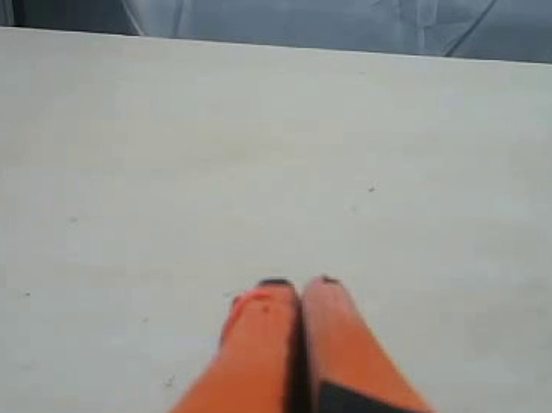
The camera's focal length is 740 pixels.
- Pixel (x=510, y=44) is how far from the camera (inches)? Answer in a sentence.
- The distance between the lens and pixel (x=510, y=44) is 29.7 in.
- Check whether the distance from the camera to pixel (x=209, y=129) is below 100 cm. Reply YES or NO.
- YES
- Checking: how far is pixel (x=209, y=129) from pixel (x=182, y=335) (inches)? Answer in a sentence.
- The Euclidean distance from pixel (x=209, y=129) to pixel (x=182, y=335) measures 8.2 in.
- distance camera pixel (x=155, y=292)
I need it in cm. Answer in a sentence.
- The camera is separated from pixel (x=155, y=292) by 40.2 cm.
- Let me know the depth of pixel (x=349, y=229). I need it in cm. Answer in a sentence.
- Along the camera's viewing axis, pixel (x=349, y=229) is 45.4 cm out.
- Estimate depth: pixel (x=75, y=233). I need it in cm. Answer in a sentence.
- Looking through the camera, pixel (x=75, y=233) is about 43.8 cm away.
